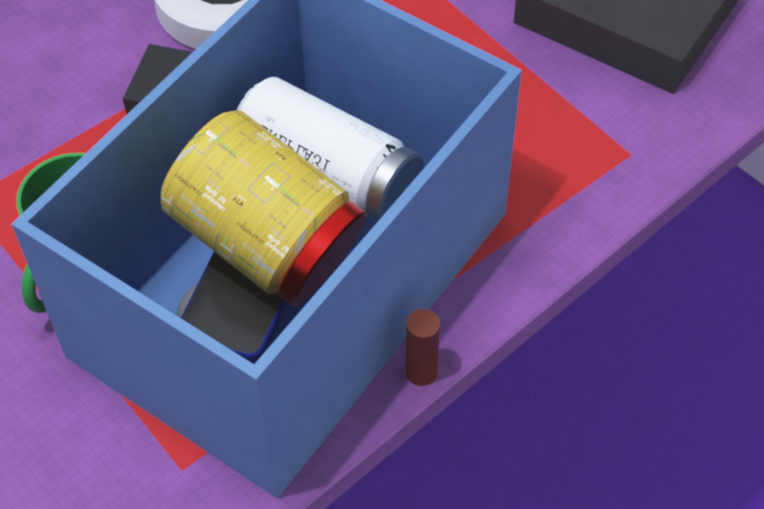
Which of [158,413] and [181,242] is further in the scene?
[181,242]

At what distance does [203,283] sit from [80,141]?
0.772 feet

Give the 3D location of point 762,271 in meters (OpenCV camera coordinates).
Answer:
(0.606, 0.027, 2.115)

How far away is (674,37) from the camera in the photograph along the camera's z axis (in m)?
1.117

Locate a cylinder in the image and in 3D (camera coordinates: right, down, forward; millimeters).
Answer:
[422, 347], at (28, 65, 930)

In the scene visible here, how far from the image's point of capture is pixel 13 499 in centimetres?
92.8

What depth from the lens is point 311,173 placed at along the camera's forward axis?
0.885m

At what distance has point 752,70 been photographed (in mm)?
1151

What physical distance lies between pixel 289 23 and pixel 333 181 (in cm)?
18.2

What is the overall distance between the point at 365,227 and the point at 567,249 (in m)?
0.160

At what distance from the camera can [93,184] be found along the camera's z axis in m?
0.898

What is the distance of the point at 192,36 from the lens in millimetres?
1153

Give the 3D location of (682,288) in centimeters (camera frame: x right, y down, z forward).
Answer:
(47.5, 5.4, 209.8)

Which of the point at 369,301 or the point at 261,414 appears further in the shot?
the point at 369,301

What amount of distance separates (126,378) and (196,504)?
10.2 centimetres

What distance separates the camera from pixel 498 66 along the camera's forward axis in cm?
92.7

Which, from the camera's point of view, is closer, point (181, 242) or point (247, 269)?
point (247, 269)

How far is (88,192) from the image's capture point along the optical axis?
898mm
